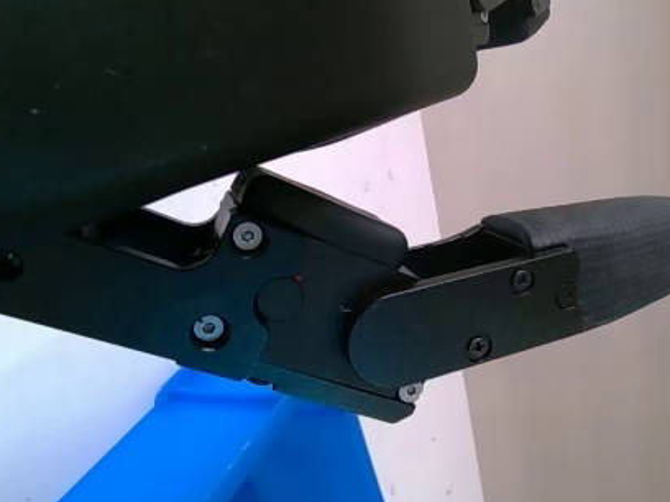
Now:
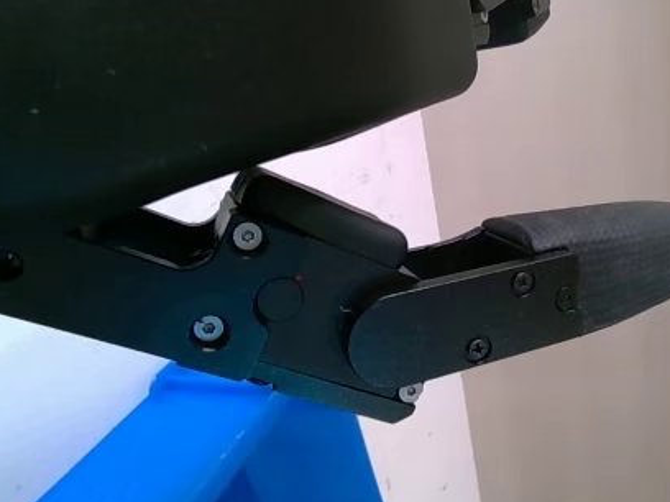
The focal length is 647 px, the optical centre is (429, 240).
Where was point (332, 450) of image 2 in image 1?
[338, 459]
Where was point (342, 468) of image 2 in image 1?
[348, 477]
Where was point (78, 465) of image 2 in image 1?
[86, 475]
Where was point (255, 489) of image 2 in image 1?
[261, 497]
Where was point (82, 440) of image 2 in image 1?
[91, 450]
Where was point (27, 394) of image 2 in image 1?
[36, 405]
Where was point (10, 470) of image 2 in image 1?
[20, 480]
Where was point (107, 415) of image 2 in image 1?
[115, 425]
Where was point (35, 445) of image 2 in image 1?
[44, 456]
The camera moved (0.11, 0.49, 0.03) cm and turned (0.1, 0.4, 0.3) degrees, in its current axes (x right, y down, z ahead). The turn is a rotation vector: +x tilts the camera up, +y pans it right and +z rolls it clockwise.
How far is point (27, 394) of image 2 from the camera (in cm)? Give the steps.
Same point in image 1: (36, 405)
Lens distortion: small
With the camera's turn undone = (36, 405) rotated by (-0.1, -0.4, -0.3) degrees = (30, 409)
Parallax in y = 409 - 394 = 15 px
Pixels from centre = 409 - 240 = 169 px
Depth = (focal length * move down - pixels from centre * move ahead) / parallax = (647 * 0.49 - 169 * 0.03) / 15 = (317.03 - 5.07) / 15 = 311.96 / 15 = 20.8 cm
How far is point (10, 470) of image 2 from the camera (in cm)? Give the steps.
Same point in image 1: (20, 480)
Lens distortion: small
With the camera's turn undone = (20, 480) rotated by (-0.1, -0.4, -0.3) degrees = (15, 485)
Parallax in y = 485 - 470 = 15 px
Pixels from centre = 485 - 240 = 245 px
Depth = (focal length * move down - pixels from centre * move ahead) / parallax = (647 * 0.49 - 245 * 0.03) / 15 = (317.03 - 7.35) / 15 = 309.68 / 15 = 20.6 cm
